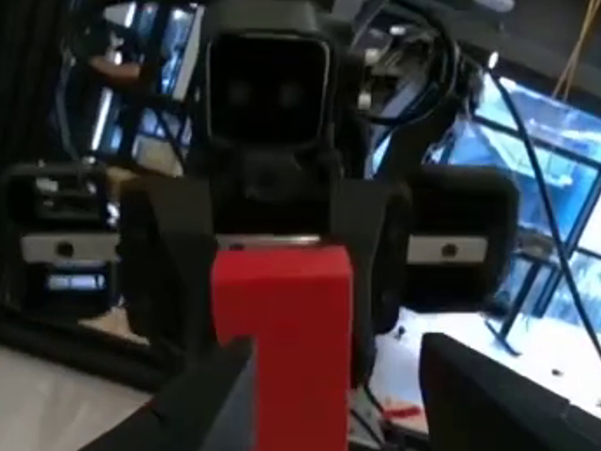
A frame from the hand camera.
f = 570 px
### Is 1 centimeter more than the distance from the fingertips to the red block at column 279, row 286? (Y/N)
N

